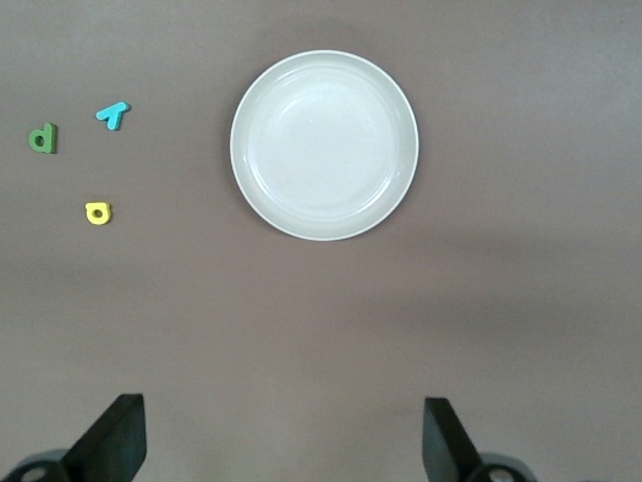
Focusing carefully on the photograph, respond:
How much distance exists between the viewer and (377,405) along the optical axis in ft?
1.99

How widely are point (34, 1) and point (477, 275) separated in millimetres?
564

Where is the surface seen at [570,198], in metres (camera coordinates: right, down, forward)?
(0.285, -0.048, 0.538)

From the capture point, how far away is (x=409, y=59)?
0.50m

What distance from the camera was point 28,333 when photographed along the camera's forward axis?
22.69 inches

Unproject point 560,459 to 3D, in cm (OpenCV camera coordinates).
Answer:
(32.1, 29.2, 63.1)

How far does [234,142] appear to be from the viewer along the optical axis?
49.5 centimetres

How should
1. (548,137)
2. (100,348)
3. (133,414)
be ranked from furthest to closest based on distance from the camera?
1. (100,348)
2. (548,137)
3. (133,414)

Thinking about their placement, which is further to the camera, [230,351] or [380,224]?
[230,351]

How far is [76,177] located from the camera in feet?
1.73

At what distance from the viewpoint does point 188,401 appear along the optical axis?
1.981 ft

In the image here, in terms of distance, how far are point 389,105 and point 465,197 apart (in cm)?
13.7

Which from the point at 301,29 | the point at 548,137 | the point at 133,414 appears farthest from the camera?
the point at 548,137

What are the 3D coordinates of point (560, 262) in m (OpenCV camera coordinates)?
(0.284, 0.025, 0.558)

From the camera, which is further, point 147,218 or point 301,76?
point 147,218

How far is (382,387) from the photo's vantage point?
0.60m

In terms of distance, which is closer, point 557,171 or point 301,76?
point 301,76

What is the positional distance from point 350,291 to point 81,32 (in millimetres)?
405

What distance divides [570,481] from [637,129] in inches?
18.33

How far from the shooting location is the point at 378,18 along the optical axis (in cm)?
48.6

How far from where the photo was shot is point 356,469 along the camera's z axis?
634mm

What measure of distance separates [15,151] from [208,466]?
0.46 m

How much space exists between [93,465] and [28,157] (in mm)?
507
